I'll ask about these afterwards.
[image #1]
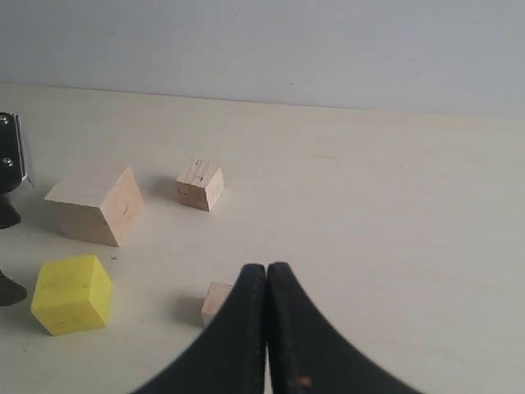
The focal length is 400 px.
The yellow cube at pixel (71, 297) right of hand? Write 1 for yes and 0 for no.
0
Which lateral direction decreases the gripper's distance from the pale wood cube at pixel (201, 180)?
Left
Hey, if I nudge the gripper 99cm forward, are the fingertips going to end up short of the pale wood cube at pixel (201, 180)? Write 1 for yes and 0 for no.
0
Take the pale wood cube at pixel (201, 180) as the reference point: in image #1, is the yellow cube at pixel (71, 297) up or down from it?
Down
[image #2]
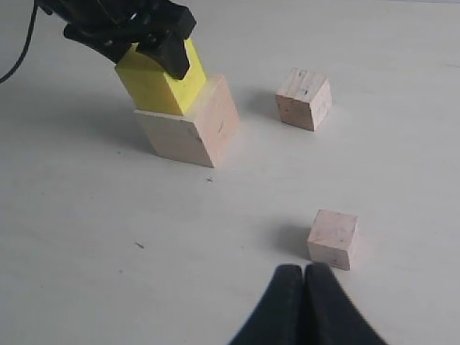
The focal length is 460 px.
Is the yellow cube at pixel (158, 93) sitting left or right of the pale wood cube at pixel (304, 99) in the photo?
Left
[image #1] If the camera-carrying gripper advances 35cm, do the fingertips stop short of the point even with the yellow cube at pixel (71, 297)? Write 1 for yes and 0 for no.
0
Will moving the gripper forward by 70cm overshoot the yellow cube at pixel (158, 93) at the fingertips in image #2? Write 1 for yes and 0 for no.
1
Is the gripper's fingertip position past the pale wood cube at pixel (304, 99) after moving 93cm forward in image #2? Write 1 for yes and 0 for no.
1
